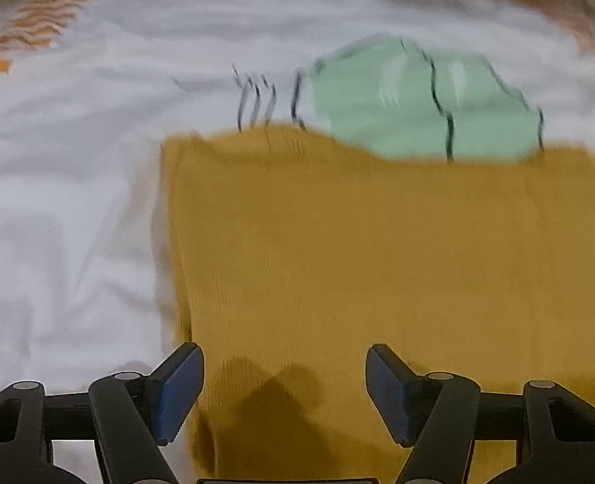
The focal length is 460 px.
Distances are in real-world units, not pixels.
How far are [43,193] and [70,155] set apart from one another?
0.038 metres

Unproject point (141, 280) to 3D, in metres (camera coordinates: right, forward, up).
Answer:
(-0.072, 0.207, -0.018)

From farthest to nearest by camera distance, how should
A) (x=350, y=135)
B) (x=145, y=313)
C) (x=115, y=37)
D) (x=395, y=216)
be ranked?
(x=115, y=37)
(x=350, y=135)
(x=395, y=216)
(x=145, y=313)

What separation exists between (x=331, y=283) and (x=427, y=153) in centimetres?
16.3

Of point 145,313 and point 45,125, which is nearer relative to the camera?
point 145,313

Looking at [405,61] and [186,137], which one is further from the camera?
[405,61]

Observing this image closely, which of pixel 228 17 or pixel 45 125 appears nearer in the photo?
pixel 45 125

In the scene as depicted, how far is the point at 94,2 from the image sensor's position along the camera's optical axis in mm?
485

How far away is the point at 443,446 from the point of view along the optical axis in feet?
0.242

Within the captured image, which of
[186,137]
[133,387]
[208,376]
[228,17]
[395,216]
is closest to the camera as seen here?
[133,387]

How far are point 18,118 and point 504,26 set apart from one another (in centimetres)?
62.0

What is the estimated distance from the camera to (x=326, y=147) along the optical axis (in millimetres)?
309

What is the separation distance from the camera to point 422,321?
0.679 feet

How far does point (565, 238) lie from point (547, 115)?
0.620 feet

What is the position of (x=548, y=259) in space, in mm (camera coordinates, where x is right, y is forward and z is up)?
(150, 248, -10)

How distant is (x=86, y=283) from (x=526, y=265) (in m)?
0.234

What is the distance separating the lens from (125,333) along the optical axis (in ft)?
0.611

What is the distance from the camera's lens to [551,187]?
0.304 meters

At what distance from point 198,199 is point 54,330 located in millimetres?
105

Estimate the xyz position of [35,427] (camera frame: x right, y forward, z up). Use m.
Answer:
(-0.050, 0.072, -0.035)

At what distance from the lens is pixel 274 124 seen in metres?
0.317

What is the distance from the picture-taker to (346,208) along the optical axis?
25.9 cm

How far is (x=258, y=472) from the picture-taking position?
5.94 inches
